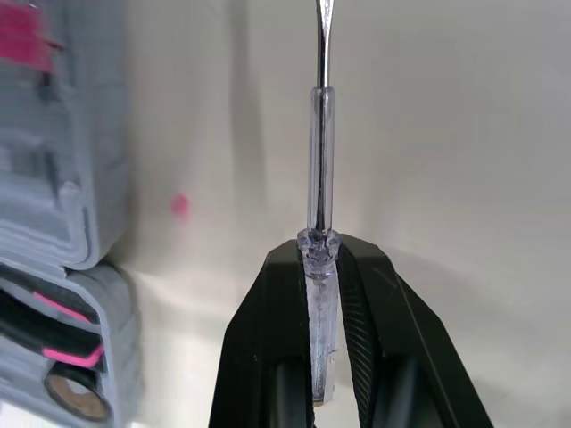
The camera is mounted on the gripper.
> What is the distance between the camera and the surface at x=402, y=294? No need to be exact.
about 3 in
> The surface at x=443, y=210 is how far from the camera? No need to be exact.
about 4 in
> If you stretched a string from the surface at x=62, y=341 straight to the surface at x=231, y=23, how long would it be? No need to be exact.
about 6 in
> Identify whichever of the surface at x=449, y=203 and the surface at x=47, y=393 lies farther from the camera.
the surface at x=47, y=393
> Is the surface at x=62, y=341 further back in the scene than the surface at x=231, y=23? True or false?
true
